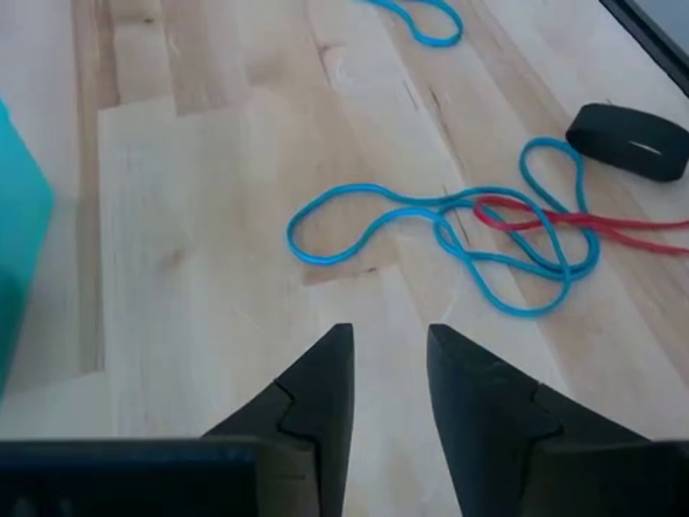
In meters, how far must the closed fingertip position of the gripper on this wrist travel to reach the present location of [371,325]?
0.087

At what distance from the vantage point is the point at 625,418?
0.568 feet

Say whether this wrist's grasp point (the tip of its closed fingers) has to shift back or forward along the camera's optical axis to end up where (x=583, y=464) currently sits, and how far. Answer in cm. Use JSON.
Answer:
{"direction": "back", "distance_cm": 6.2}

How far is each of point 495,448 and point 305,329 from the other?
13.3 cm

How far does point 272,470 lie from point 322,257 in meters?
0.177

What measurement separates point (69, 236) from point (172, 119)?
0.273 ft

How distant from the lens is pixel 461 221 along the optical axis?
219 mm

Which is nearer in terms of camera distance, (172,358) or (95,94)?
(172,358)

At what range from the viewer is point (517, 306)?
0.646 ft

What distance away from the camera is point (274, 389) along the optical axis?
0.235ft

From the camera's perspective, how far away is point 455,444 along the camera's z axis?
0.281 feet

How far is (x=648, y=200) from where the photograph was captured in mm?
220

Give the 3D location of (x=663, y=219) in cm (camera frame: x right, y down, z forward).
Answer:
(15.0, -1.9, 21.5)

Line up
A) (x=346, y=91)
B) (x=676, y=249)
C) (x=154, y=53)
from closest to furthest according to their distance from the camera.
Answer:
(x=676, y=249)
(x=346, y=91)
(x=154, y=53)

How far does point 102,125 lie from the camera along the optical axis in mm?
257

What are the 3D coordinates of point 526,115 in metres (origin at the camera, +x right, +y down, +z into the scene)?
(0.098, -0.077, 0.250)

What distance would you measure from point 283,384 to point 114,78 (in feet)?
0.884

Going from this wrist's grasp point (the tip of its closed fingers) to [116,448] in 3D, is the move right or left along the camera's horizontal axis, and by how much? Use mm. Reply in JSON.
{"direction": "left", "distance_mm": 29}

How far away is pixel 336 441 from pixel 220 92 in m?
0.241

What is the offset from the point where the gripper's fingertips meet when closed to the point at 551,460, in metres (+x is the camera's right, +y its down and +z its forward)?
(0.013, 0.004, -0.056)

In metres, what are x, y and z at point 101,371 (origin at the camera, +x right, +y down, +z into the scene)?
(-0.100, 0.046, 0.190)

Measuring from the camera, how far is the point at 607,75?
263mm

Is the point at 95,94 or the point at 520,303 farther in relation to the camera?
the point at 95,94

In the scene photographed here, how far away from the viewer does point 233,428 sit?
6.1 cm

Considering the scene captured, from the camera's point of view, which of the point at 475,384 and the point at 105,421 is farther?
the point at 105,421

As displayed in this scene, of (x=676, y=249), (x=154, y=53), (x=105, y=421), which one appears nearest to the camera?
(x=105, y=421)

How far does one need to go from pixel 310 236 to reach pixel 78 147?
0.140m
